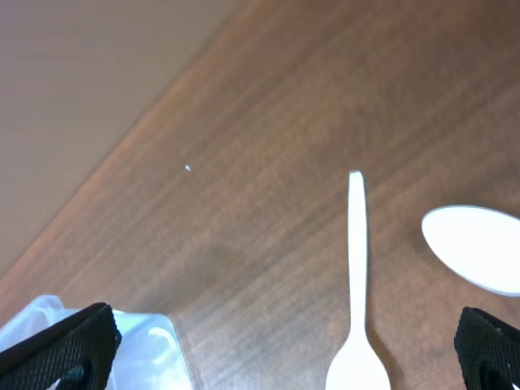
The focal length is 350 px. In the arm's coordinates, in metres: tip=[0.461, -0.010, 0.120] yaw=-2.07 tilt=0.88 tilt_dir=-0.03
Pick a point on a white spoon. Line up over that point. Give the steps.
White spoon: pixel (490, 247)
Going straight down, the gripper lands at: (396, 317)
Offset right in the image ≈ 0.054 m
Offset up in the image ≈ 0.035 m
Image right, in the arm's axes = (cos(yaw), sin(yaw)) = (cos(-2.07), sin(-2.07)) = (-0.479, -0.878)
Image up, in the arm's axes = (-sin(yaw), cos(yaw)) = (0.878, -0.479)
Move = offset right * image right + offset up * image up = 0.054 * (-0.479, -0.878) + 0.035 * (0.878, -0.479) = (0.005, -0.064) m
Target = tip + move = (0.461, -0.010) + (0.005, -0.064) = (0.466, -0.074) m
Distance to move = sqrt(0.005^2 + (-0.064)^2) = 0.064 m
Already lined up (within 0.02 m)? 0.064 >= 0.02, so no
